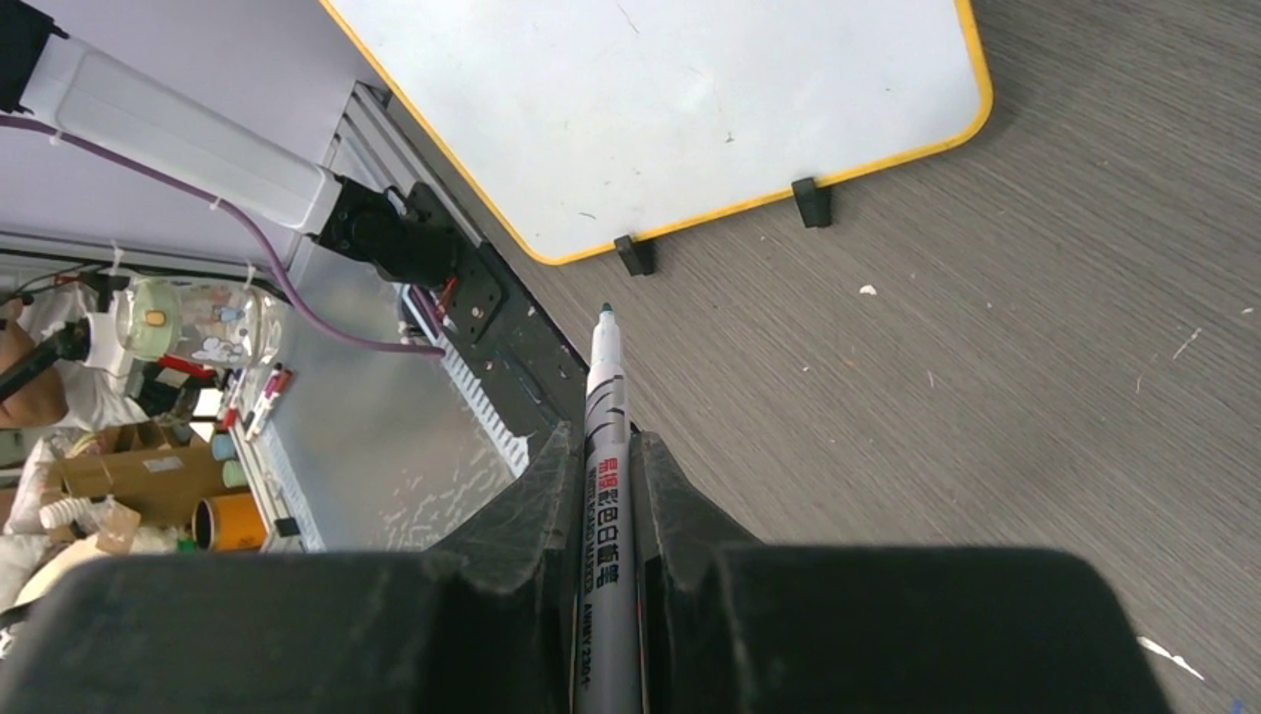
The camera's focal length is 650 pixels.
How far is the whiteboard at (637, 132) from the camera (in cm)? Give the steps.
Physical size ≈ 35.9 cm
Edges: (429, 132), (974, 132)
Apparent size = 974 − 429 = 545 px
Depth = focal length × physical size / apparent size = 650 × 35.9 / 545 = 42.8 cm
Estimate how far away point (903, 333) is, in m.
0.382
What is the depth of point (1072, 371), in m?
0.329
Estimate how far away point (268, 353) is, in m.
0.906
